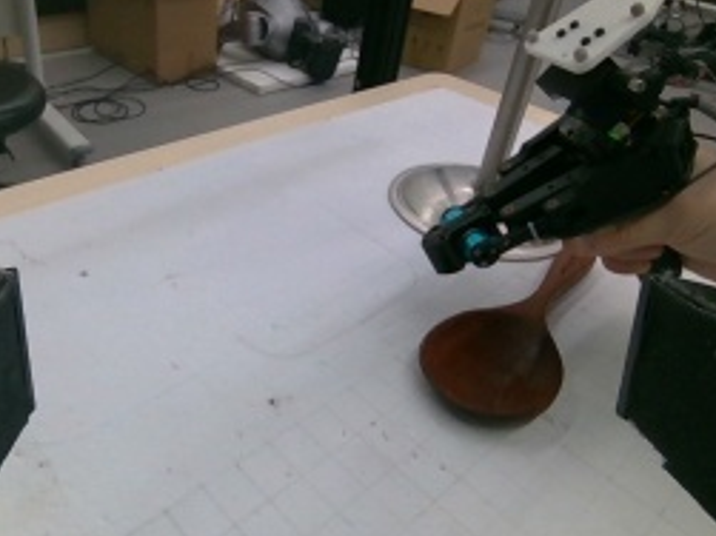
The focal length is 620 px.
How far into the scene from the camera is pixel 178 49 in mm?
2316

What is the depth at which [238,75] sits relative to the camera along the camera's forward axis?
2443 mm

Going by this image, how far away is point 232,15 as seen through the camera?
2644 mm

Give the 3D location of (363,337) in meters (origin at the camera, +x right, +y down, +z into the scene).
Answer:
(0.002, 0.042, 0.376)

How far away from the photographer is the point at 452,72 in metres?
2.94

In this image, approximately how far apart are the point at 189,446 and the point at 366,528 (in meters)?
0.09

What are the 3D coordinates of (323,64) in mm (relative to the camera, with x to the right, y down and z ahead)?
(-146, -831, 2522)

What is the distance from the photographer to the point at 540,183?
0.36 metres

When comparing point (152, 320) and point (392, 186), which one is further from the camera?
point (392, 186)

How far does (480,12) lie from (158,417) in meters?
2.99

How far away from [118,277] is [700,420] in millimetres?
354

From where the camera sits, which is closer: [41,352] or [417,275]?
[41,352]

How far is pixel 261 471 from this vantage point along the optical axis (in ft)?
0.94

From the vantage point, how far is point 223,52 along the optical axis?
2.62 metres

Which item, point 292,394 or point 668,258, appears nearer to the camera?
point 292,394

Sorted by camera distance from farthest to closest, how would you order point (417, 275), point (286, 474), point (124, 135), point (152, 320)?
point (124, 135) > point (417, 275) > point (152, 320) > point (286, 474)

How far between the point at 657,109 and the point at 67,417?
322 mm

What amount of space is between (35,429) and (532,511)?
0.774ft

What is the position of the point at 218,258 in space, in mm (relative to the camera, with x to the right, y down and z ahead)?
(-96, -7, 414)

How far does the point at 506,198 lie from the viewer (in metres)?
0.35

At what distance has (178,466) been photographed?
279 mm

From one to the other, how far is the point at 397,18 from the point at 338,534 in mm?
1500

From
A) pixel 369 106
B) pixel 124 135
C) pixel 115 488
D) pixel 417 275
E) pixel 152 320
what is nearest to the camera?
pixel 115 488
